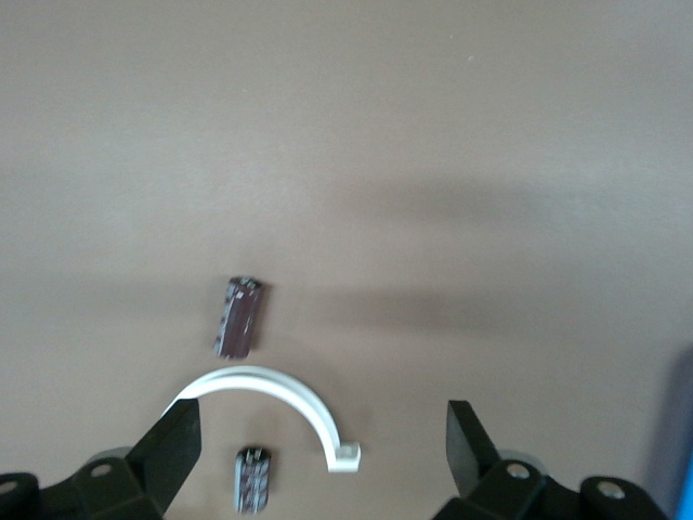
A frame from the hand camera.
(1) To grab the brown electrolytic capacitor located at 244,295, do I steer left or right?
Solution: left
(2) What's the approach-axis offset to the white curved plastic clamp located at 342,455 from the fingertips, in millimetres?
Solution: 185
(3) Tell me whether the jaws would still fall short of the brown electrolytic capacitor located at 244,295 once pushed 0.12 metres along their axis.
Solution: yes
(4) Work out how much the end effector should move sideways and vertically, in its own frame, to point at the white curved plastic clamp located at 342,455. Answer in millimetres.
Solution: right 4 and down 118
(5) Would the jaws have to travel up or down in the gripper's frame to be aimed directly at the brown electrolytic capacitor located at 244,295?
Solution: up
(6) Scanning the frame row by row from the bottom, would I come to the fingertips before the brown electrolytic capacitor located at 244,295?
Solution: yes
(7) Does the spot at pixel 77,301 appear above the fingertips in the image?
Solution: yes
